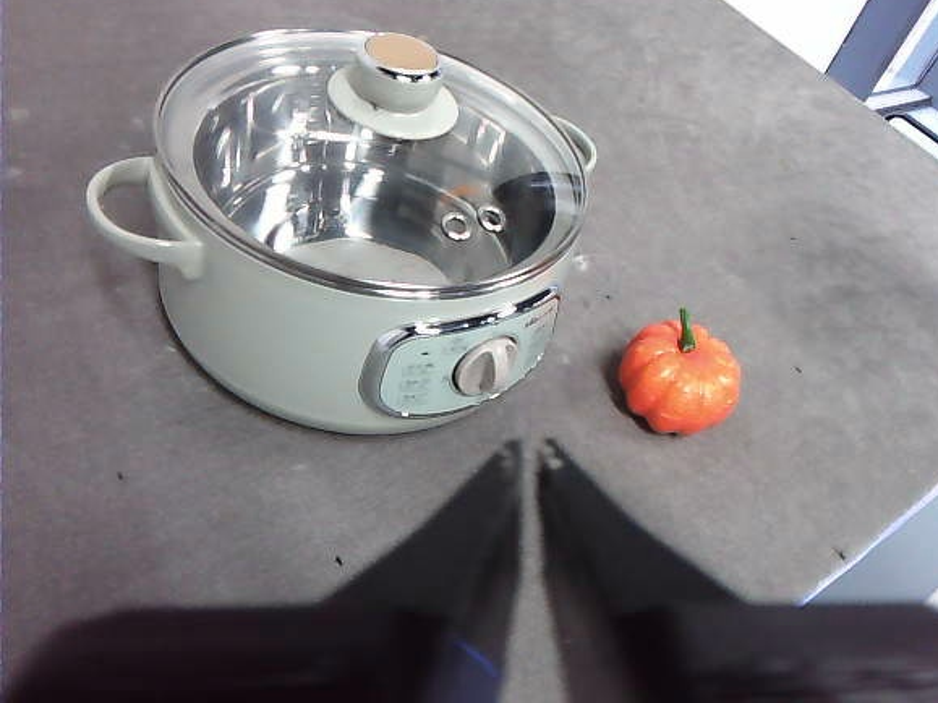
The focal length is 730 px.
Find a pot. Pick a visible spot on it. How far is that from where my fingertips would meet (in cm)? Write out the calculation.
Where the fingertips would meet: pixel (529, 463), depth ≈ 13.3 cm
Pot: pixel (306, 316), depth ≈ 35.4 cm
Forward = object depth - fingertip depth = 35.4 - 13.3 = 22.1 cm
Right of the fingertips ≈ -10.7 cm
Down from the fingertips ≈ -2.6 cm
Distance = √(forward² + right² + down²) = √(22.1² + (-10.7)² + (-2.6)²) = 24.7 cm
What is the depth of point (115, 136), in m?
0.569
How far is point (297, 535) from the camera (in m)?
0.394
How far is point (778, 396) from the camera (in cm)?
57.2
